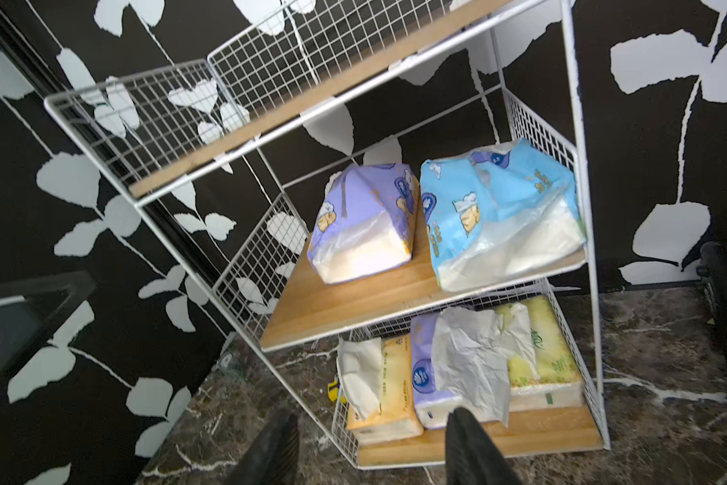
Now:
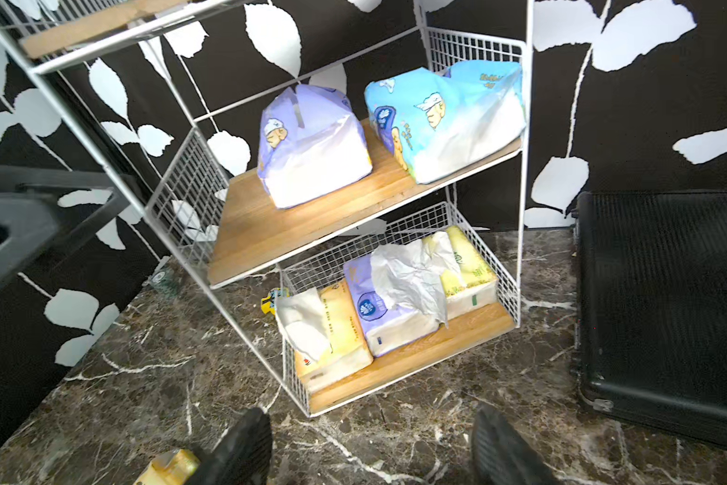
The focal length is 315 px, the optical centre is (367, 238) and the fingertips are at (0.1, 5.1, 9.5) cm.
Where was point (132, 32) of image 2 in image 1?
[216, 163]
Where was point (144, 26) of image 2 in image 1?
[225, 157]
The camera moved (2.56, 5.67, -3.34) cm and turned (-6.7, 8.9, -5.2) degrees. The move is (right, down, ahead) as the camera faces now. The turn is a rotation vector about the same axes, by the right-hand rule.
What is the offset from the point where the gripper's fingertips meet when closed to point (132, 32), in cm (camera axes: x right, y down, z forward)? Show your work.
Same point in image 1: (216, 163)
Lens distortion: small, but non-square pixels can throw off triangulation
Depth ~ 19.0 cm
Right of the camera ~ -14.2 cm
Down from the camera ~ -11.7 cm
From the fingertips = (right, down, depth) - fingertips = (-14.2, -11.7, 19.0) - (0.1, 5.1, 9.5) = (-14.3, -16.8, 9.5) cm
Between the fingers? no
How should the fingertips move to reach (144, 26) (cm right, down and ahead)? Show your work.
Same point in image 1: (225, 157)
Lens distortion: small, but non-square pixels can throw off triangulation
Depth ~ 19.0 cm
Right of the camera ~ -13.5 cm
Down from the camera ~ -12.0 cm
From the fingertips = (right, down, depth) - fingertips = (-13.5, -12.0, 19.0) - (0.1, 5.1, 9.5) = (-13.6, -17.1, 9.5) cm
Between the fingers? no
